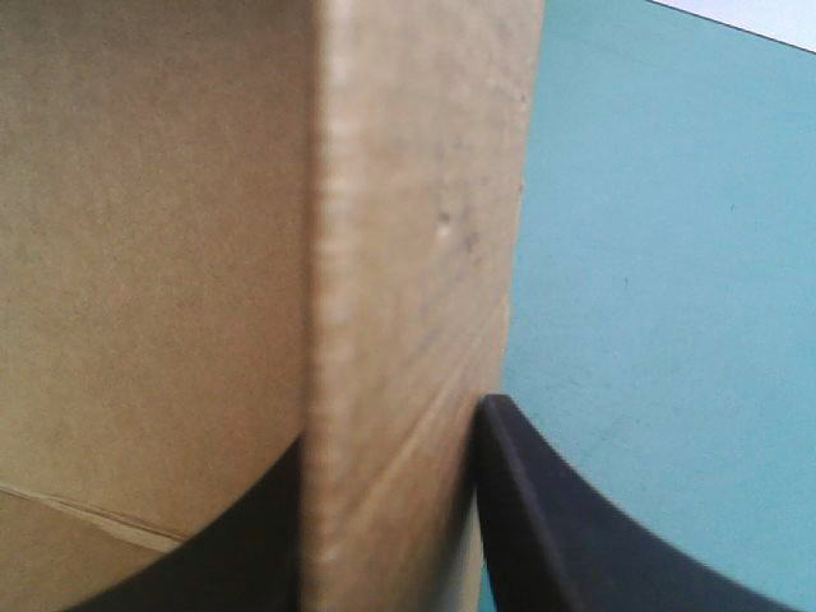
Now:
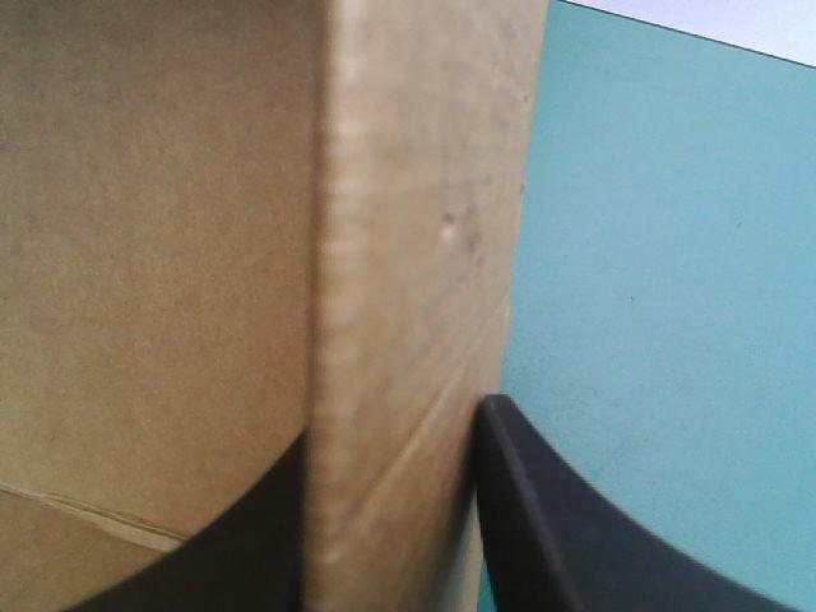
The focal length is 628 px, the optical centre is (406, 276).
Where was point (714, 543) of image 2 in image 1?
[702, 522]
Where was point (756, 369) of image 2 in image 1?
[746, 351]
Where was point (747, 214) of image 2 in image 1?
[741, 197]
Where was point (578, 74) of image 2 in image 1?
[575, 50]
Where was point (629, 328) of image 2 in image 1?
[622, 309]
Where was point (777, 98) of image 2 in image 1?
[772, 81]
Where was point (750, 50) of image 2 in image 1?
[747, 31]
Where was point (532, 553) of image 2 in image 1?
on the gripper
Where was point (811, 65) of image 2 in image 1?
[807, 48]
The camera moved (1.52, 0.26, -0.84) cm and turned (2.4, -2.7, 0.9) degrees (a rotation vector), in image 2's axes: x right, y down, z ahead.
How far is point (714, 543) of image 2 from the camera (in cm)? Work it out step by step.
In image 1: (702, 522)
Lens distortion: small
With the camera's turn undone = (702, 522) rotated by (-2.4, 2.7, -0.9) degrees = (749, 554)
Disparity in x = 749 - 714 = 35 px
Pixels from centre = 749 - 406 = 343 px
Depth = (focal length * move right - pixels from centre * move ahead) / disparity = (628 * 1.52 - 343 * (-0.84)) / 35 = (954.56 - (-288.12)) / 35 = 1242.68 / 35 = 35.5 cm
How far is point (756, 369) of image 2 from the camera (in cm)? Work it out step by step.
In image 1: (746, 351)
Lens distortion: small
With the camera's turn undone = (746, 351) rotated by (-2.4, 2.7, -0.9) degrees = (789, 374)
Disparity in x = 789 - 756 = 33 px
Pixels from centre = 789 - 406 = 383 px
Depth = (focal length * move right - pixels from centre * move ahead) / disparity = (628 * 1.52 - 383 * (-0.84)) / 33 = (954.56 - (-321.72)) / 33 = 1276.28 / 33 = 38.7 cm
